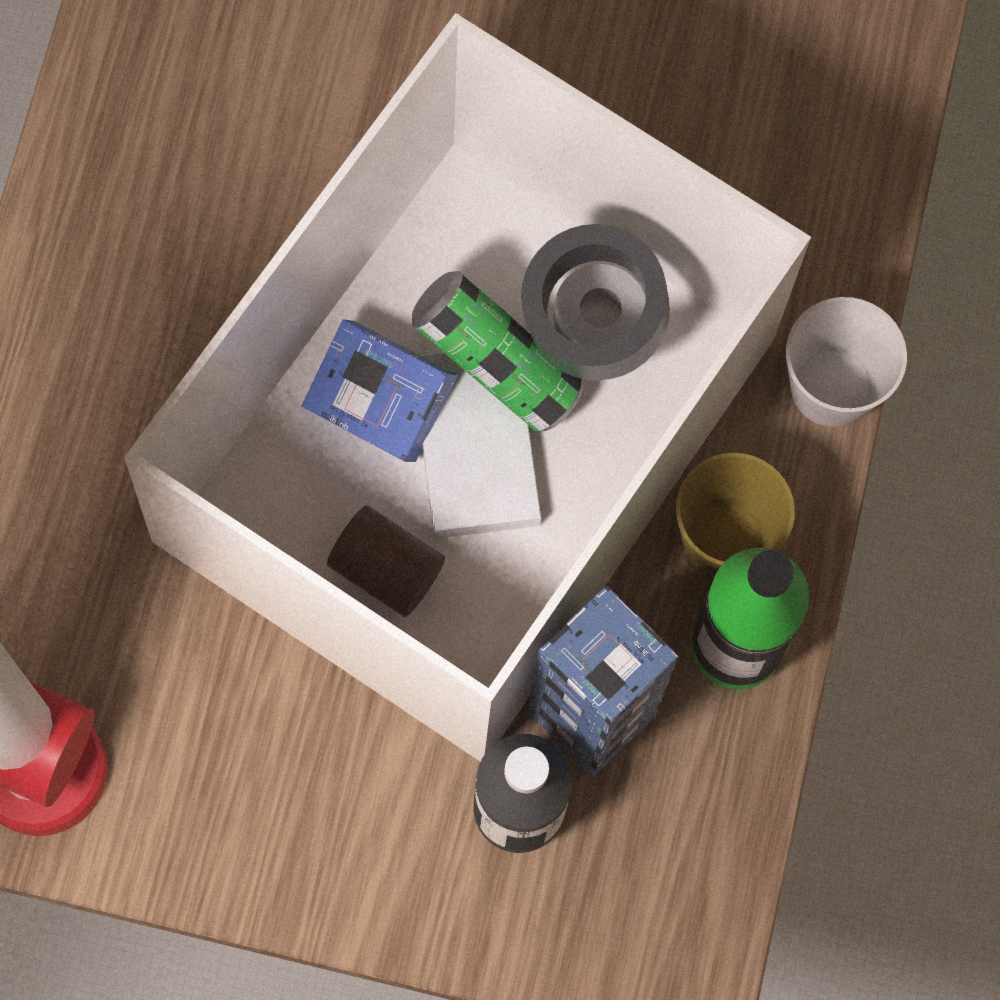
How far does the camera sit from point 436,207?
7.418 ft

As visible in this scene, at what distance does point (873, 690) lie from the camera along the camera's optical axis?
3.022 m

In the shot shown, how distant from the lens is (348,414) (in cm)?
217.6

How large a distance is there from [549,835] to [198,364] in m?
0.425

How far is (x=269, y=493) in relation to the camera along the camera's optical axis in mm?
2193

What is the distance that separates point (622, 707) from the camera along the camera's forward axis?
1.952 meters

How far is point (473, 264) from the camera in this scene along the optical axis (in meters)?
2.249

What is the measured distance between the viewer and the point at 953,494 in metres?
3.083

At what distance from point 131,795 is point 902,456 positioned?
1217 millimetres

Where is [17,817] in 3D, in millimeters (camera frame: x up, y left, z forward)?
(-228, 346, 2088)

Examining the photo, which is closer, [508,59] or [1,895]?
[508,59]

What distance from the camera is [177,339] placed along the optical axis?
222.8 centimetres

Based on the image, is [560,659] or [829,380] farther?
[829,380]

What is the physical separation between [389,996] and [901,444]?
79.5cm

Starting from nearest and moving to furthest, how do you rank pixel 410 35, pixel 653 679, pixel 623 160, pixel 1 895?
pixel 653 679
pixel 623 160
pixel 410 35
pixel 1 895

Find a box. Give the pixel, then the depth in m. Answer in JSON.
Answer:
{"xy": [379, 390], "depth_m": 2.169}

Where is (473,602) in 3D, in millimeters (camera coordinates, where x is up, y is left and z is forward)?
(-77, 20, 2175)

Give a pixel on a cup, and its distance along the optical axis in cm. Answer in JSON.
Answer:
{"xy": [843, 360], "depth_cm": 223.5}

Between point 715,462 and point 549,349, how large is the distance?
14.8 centimetres
